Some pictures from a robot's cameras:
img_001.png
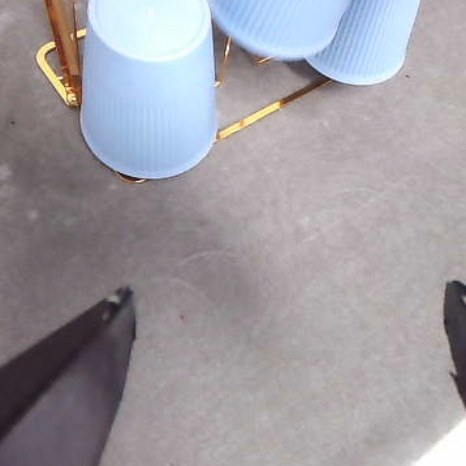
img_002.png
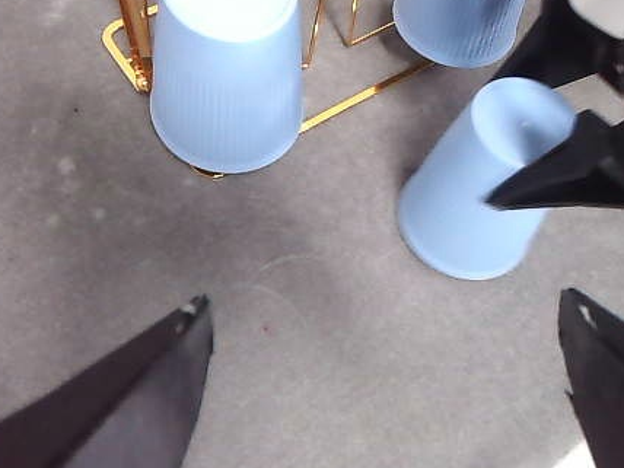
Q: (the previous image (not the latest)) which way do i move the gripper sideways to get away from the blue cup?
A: right
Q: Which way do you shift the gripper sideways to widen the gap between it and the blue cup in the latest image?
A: left
